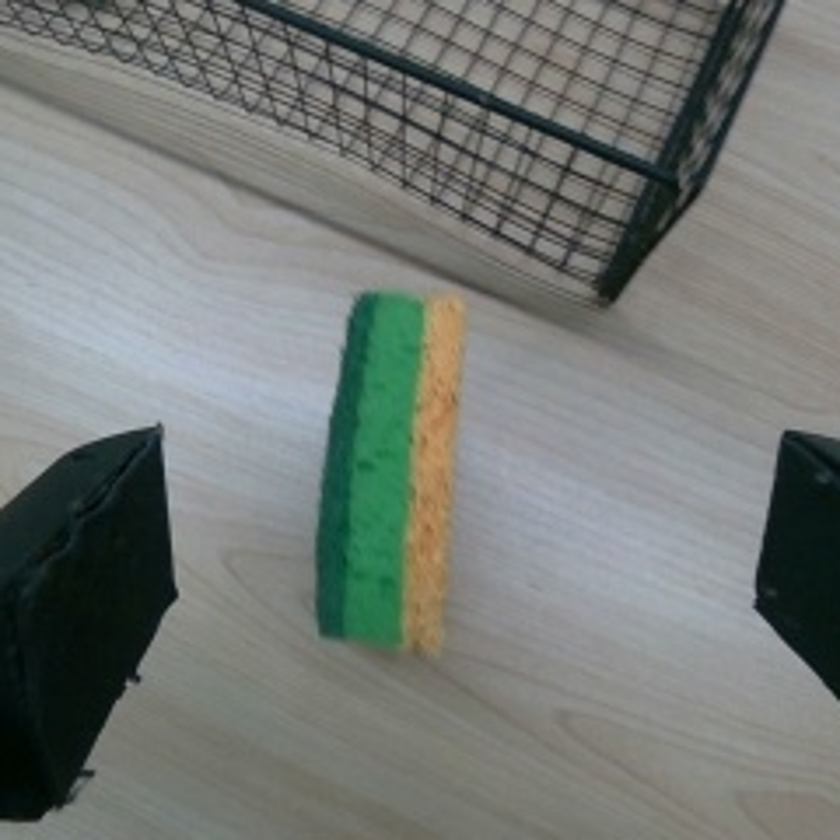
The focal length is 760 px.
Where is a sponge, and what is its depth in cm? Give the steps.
Location: (397, 407)
Edge pixels: (376, 645), (401, 296)
Size in the image = sqrt((401 - 376)^2 + (645 - 296)^2) = 350 px
Physical size: about 7.5 cm
Depth = focal length * physical size / size in the image = 760 * 7.5 / 350 = 16.3 cm
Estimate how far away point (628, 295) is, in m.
0.27
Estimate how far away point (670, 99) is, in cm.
28.9
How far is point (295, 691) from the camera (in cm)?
23.8
